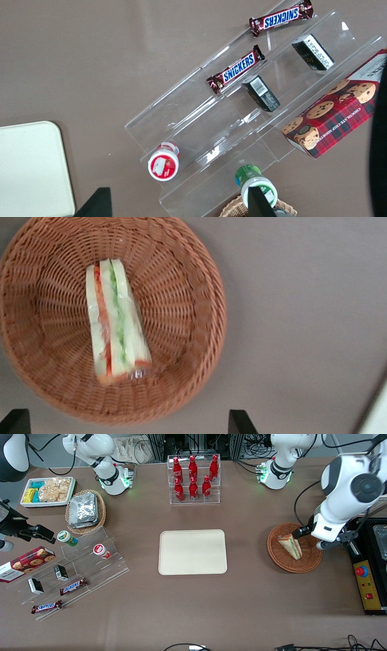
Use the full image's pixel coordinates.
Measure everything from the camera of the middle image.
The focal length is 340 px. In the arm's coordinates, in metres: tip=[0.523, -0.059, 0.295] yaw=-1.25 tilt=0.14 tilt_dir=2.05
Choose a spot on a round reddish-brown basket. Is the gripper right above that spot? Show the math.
Round reddish-brown basket: at (51, 250)
Going straight down, the gripper lands at: (176, 306)
Gap right in the picture ~ -0.166 m
Gap up in the picture ~ 0.073 m
Picture right, in the arm's axes = (cos(yaw), sin(yaw)) = (cos(-1.25), sin(-1.25)) = (0.315, -0.949)
Picture up, in the arm's axes = (-sin(yaw), cos(yaw)) = (0.949, 0.315)
Move = gap right * picture right + gap up * picture up = -0.166 * (0.315, -0.949) + 0.073 * (0.949, 0.315) = (0.017, 0.181) m
Goal = tip + move = (0.523, -0.059) + (0.017, 0.181) = (0.540, 0.122) m
Distance to move = sqrt(0.017**2 + 0.181**2) = 0.182 m
Lined up (within 0.02 m)? 0.182 >= 0.02, so no
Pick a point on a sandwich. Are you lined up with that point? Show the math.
Sandwich: at (116, 323)
Going straight down, the gripper lands at: (176, 306)
Gap right in the picture ~ -0.061 m
Gap up in the picture ~ -0.006 m
Picture right, in the arm's axes = (cos(yaw), sin(yaw)) = (cos(-1.25), sin(-1.25)) = (0.315, -0.949)
Picture up, in the arm's axes = (-sin(yaw), cos(yaw)) = (0.949, 0.315)
Move = gap right * picture right + gap up * picture up = -0.061 * (0.315, -0.949) + (-0.006) * (0.949, 0.315) = (-0.025, 0.056) m
Goal = tip + move = (0.523, -0.059) + (-0.025, 0.056) = (0.498, -0.003) m
Distance to move = sqrt((-0.025)**2 + 0.056**2) = 0.061 m
Lined up (within 0.02 m)? 0.061 >= 0.02, so no
